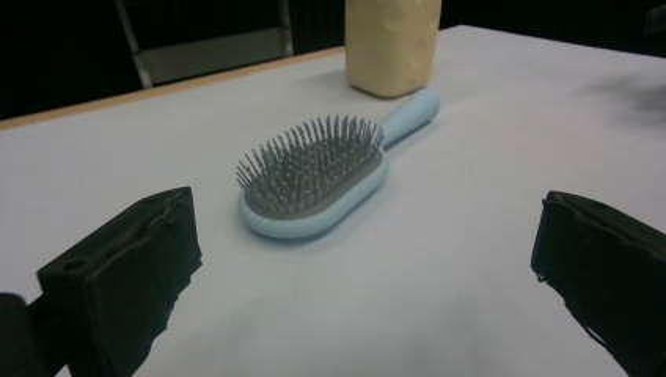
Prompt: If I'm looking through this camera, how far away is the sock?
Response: Sock not found.

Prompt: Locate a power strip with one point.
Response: Not in view.

